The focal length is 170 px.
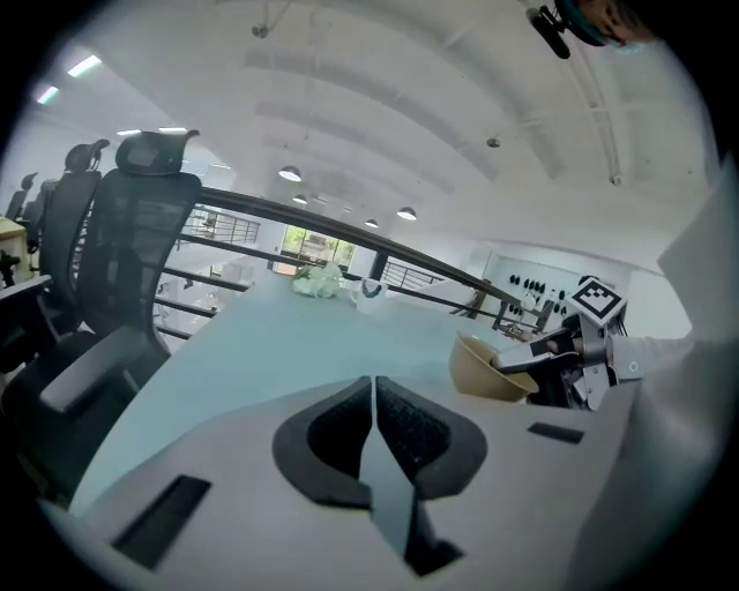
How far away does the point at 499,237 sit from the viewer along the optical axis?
3074 millimetres

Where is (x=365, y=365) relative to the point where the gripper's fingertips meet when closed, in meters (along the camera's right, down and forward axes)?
(-0.015, 0.057, 0.147)

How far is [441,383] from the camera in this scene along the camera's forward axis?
0.860 feet

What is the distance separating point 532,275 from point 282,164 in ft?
26.603

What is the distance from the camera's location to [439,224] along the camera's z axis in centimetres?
481.0

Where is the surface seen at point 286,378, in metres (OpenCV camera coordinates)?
(-0.097, 0.098, 0.180)

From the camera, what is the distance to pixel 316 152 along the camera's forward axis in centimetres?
399.4

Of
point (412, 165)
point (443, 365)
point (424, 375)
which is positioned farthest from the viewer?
point (412, 165)

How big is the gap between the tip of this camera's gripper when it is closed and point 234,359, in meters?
0.183

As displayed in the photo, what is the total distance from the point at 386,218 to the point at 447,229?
3141mm

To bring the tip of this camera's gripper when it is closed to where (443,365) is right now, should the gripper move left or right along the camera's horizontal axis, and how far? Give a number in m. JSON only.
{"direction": "right", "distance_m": 0.145}

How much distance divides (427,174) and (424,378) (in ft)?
16.822

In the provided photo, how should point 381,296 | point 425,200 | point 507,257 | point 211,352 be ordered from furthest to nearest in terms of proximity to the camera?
point 425,200
point 507,257
point 381,296
point 211,352

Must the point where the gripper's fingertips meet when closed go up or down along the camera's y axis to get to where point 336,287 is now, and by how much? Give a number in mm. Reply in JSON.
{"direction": "up", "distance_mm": 71}

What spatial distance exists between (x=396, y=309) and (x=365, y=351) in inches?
14.42

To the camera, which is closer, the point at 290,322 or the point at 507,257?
the point at 290,322

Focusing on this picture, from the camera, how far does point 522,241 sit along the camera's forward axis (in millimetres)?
2635

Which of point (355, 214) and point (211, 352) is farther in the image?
point (355, 214)

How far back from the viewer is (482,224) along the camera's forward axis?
351.1 cm

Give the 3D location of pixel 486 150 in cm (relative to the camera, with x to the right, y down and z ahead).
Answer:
(231.0, -284.9, 249.0)

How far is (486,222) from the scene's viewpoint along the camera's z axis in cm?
340.8

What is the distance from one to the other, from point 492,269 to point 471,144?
11.727 ft

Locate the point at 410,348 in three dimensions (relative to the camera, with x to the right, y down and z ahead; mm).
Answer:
(88, 119, 366)

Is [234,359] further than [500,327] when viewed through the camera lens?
No

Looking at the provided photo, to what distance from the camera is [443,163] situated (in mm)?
3355

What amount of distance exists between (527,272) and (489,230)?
6.336 feet

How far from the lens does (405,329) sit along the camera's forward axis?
47.2 centimetres
